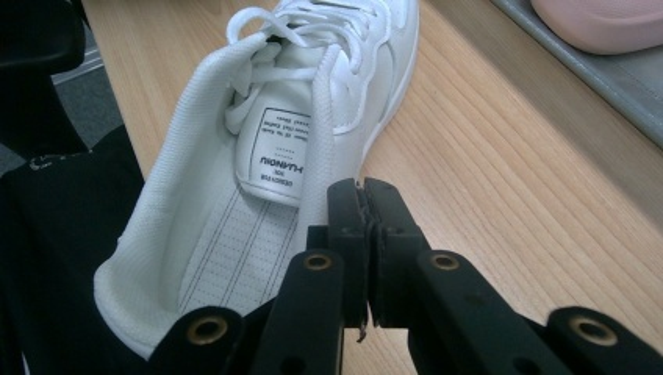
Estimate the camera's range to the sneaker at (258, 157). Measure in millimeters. About 170mm
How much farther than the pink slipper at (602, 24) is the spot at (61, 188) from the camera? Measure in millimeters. About 54mm
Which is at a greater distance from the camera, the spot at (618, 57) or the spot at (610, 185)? The spot at (618, 57)
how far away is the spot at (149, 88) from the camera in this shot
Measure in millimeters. About 255mm
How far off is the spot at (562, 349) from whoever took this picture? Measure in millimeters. About 54mm
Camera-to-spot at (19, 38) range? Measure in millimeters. About 302mm
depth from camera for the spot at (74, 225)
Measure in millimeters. About 264mm
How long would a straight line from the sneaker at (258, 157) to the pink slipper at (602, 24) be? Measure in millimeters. About 242mm
